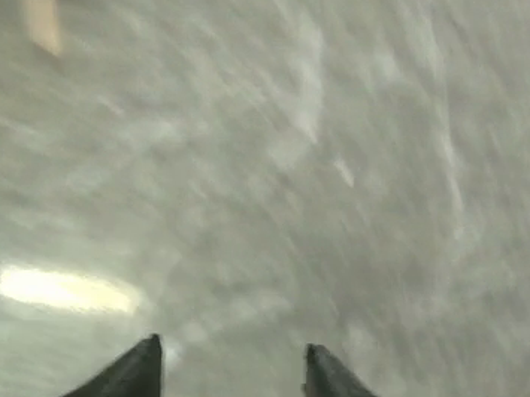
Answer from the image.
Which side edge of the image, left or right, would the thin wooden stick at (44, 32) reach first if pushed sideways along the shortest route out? left
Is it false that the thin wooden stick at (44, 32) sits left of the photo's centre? no
